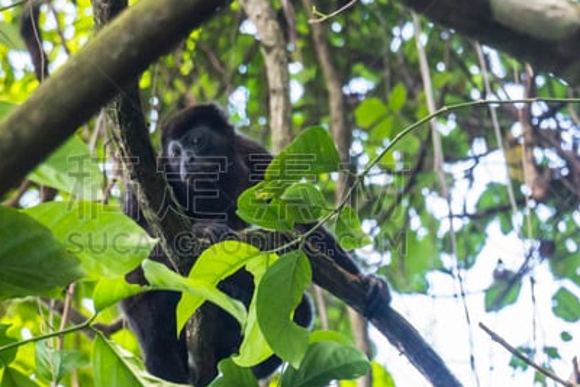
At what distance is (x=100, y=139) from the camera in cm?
510

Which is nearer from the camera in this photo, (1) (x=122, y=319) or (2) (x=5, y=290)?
(2) (x=5, y=290)

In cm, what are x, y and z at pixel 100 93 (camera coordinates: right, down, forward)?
(-24, -13, 127)

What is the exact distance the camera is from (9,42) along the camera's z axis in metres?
4.23

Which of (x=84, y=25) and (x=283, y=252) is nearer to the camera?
(x=283, y=252)

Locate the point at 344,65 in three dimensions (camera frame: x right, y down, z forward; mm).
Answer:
(356, -841, 6580)

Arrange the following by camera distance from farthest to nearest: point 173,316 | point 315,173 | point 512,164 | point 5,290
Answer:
point 512,164
point 173,316
point 315,173
point 5,290

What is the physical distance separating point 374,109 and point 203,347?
2.81 metres

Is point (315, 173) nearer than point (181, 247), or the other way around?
point (315, 173)

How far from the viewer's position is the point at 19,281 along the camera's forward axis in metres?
1.71

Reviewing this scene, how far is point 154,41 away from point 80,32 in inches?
177

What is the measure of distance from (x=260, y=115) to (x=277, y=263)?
15.8ft

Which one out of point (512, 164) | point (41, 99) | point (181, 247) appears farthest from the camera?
point (512, 164)

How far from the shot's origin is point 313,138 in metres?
2.07

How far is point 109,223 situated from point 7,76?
16.3 ft

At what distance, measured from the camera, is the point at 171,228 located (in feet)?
9.78

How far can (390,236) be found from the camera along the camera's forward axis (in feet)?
17.4

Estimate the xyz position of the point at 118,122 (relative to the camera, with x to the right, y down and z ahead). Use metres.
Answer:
(-0.46, -0.19, 2.65)

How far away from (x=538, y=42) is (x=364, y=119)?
182 inches

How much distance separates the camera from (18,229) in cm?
164

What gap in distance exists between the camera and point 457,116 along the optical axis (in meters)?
6.46

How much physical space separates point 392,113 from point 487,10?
4771 millimetres

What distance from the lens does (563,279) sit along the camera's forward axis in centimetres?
597
